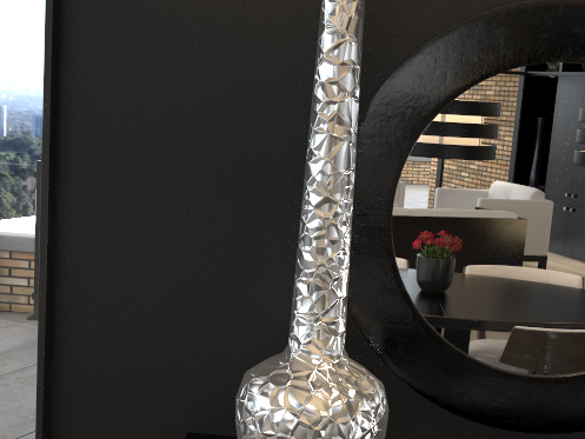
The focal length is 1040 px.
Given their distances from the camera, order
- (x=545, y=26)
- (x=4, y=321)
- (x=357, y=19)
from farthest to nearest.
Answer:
(x=4, y=321)
(x=545, y=26)
(x=357, y=19)

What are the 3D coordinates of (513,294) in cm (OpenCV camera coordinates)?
(55, 19, 262)

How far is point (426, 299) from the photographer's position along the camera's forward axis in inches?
104

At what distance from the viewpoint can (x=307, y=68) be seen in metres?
2.60

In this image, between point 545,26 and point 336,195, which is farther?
point 545,26

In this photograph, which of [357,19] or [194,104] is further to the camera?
[194,104]

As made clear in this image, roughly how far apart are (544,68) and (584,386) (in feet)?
2.60

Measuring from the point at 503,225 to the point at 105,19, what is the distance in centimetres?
111

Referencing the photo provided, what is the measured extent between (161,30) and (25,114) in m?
0.41

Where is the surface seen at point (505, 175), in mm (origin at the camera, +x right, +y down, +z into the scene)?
(519, -104, 2587)

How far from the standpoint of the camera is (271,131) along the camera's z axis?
2627 mm

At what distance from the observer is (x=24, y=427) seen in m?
2.76

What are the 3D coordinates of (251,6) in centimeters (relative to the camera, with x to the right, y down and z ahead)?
(-10, -52, 259)

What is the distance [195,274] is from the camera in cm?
268

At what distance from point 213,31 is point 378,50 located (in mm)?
409

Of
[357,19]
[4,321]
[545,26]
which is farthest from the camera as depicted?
[4,321]

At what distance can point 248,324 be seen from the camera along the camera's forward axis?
269 cm

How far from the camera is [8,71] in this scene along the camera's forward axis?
2648 millimetres

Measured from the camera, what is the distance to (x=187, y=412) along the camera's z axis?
2.73 meters

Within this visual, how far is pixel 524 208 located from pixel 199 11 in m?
0.94

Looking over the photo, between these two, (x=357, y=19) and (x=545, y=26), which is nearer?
(x=357, y=19)

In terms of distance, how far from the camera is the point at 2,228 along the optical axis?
8.85ft

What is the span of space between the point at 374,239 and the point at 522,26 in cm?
61
